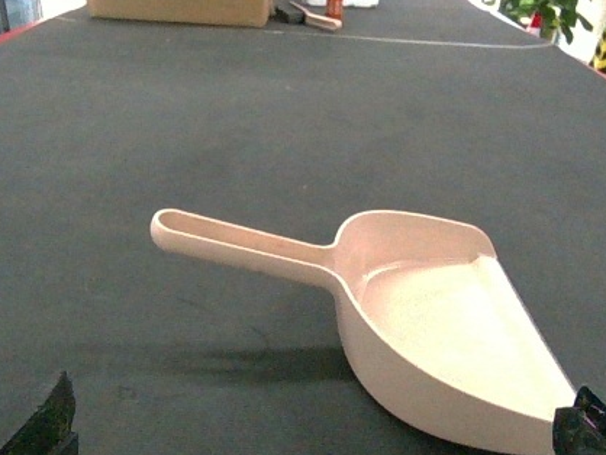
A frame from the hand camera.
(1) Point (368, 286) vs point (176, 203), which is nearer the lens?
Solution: Closer: point (368, 286)
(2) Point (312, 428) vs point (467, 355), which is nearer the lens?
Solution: Closer: point (312, 428)
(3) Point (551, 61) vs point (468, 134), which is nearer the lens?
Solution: Closer: point (468, 134)
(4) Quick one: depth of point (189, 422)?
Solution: Around 13.8 in.
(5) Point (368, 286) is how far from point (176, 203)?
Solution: The distance is about 9.6 in.
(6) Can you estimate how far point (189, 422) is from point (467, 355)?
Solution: Estimated: 7.8 in.
